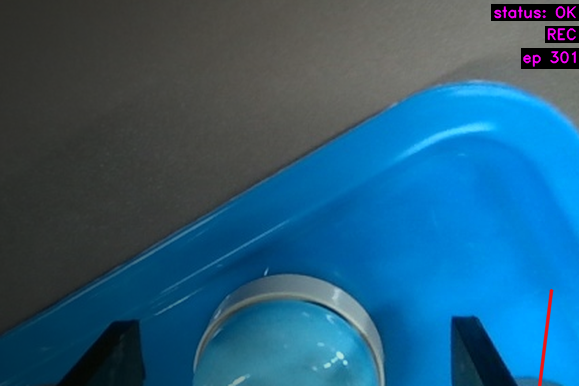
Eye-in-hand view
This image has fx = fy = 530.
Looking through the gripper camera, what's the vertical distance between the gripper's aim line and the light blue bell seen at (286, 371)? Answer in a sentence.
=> Measured in the wrist cam image, the light blue bell seen at (286, 371)'s vertical distance from the end effector's aim line is 0.6 centimeters down.
